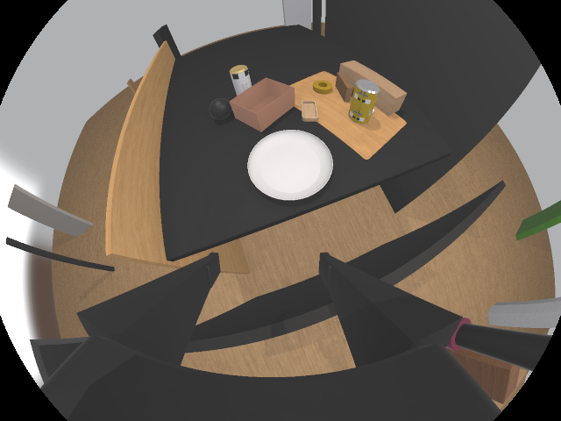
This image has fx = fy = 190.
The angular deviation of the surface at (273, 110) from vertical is 0°.
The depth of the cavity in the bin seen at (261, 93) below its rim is 6.5 cm.
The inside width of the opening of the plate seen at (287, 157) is 19.4 cm.
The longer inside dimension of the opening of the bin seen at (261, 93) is 14.2 cm.
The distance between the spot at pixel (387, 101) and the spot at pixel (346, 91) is 13.3 cm.
